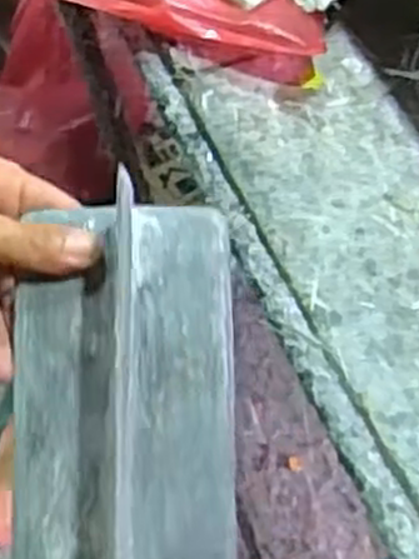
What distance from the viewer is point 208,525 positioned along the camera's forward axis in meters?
0.384

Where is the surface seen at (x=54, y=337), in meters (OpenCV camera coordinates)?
(-0.064, 0.023, 0.387)

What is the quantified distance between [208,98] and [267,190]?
0.293ft

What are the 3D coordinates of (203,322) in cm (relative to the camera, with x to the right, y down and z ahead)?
(-0.3, 1.7, 39.8)

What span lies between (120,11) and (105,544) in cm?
47.5

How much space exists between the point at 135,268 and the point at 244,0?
383 millimetres

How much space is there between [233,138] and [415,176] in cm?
13.9

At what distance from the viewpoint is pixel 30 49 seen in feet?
4.903

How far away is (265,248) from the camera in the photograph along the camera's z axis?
0.684m

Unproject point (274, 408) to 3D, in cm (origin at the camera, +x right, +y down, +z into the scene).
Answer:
(9.2, 18.4, 139.5)

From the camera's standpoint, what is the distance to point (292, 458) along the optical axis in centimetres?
137.1

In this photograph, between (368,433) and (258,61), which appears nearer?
(368,433)

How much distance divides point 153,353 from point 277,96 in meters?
0.387

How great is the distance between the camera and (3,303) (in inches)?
16.36

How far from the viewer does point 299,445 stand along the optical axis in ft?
4.518

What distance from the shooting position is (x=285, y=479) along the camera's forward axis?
136.4cm

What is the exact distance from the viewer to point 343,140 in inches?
28.49

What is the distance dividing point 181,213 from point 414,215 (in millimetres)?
338

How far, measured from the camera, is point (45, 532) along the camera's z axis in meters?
0.377
